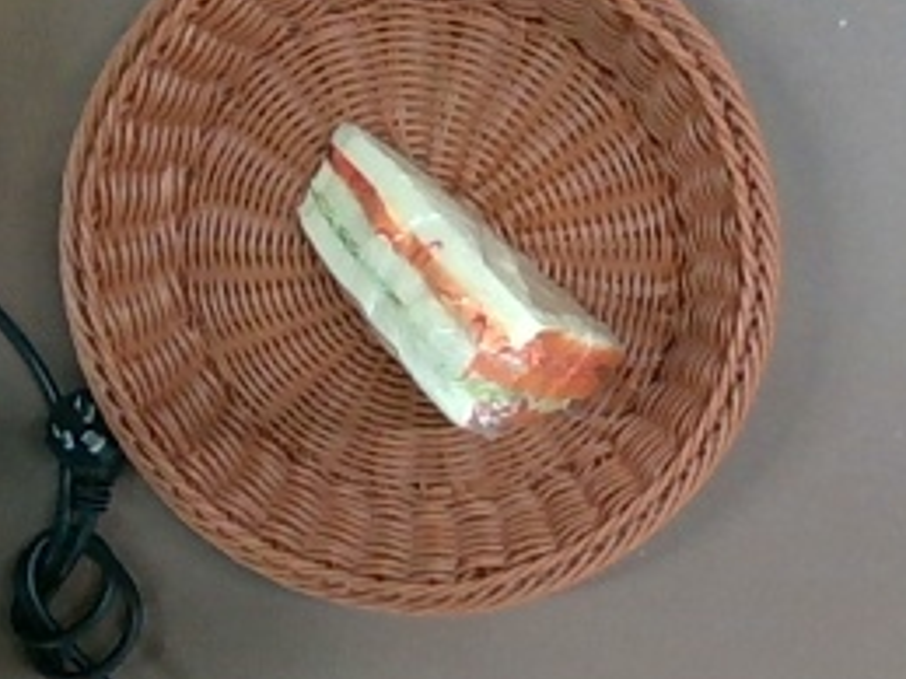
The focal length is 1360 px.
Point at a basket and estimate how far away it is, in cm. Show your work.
Location: (187, 138)
Endpoints: (61, 248), (778, 248)
Size in pixels = 778 - 61 = 717 px
Real size ≈ 29.0 cm
Distance = focal length * real size / size in pixels = 1360 * 29.0 / 717 = 55.0 cm
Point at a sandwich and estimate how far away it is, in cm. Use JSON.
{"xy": [459, 281], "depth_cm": 50.0}
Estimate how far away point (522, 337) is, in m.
0.48
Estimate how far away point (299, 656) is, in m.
0.65
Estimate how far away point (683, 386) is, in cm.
57.7
